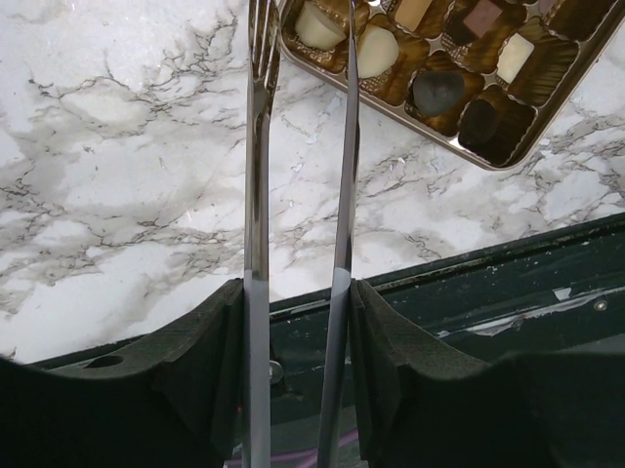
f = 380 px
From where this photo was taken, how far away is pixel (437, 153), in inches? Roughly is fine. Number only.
12
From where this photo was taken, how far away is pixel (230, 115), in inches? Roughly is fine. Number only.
11
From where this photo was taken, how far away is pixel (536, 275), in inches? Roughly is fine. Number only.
14
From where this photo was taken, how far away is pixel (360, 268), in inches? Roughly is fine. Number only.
14
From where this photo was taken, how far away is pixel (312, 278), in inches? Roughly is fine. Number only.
14
